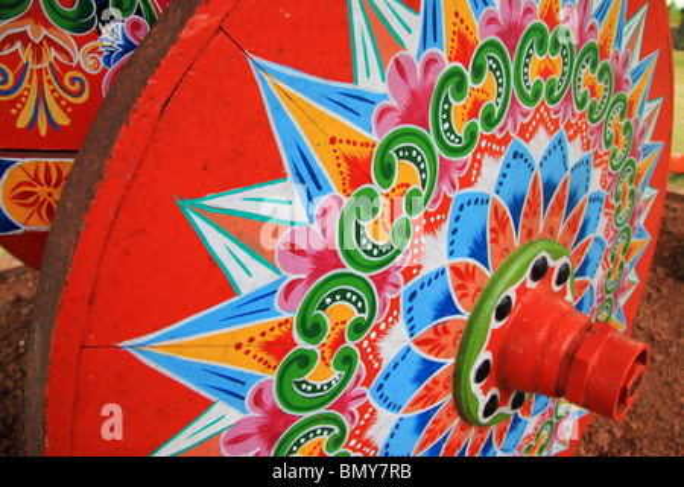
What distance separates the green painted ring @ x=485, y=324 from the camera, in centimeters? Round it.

93 centimeters

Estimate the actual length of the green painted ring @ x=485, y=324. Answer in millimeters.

240 millimeters

